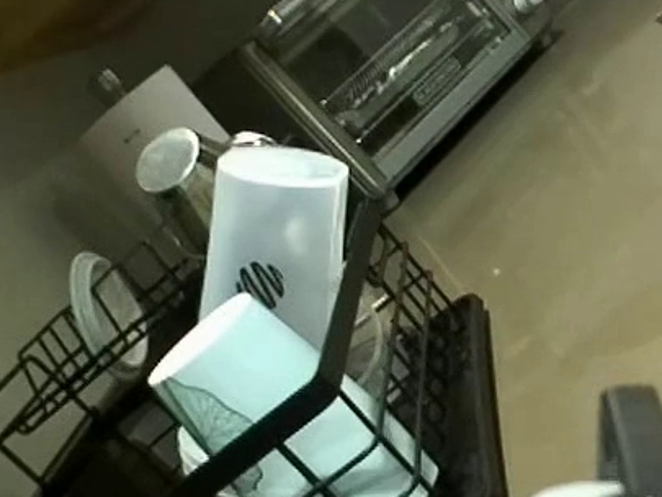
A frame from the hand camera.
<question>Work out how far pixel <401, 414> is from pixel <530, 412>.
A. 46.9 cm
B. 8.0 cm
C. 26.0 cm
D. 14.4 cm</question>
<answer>B.</answer>
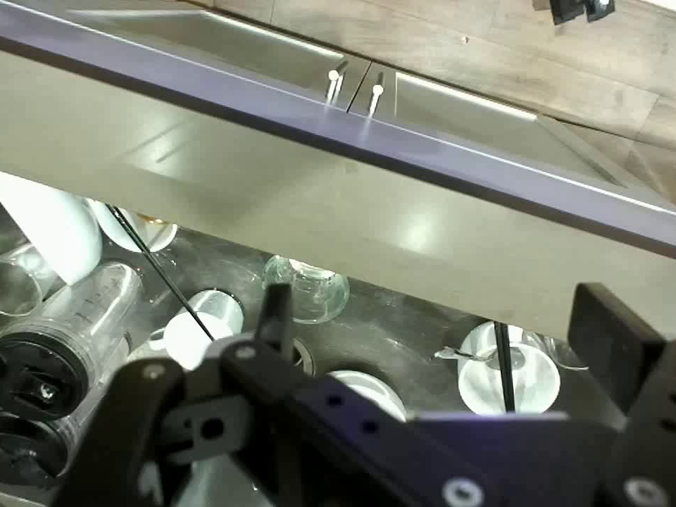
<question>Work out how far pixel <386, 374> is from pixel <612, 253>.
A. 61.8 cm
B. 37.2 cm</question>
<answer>B.</answer>
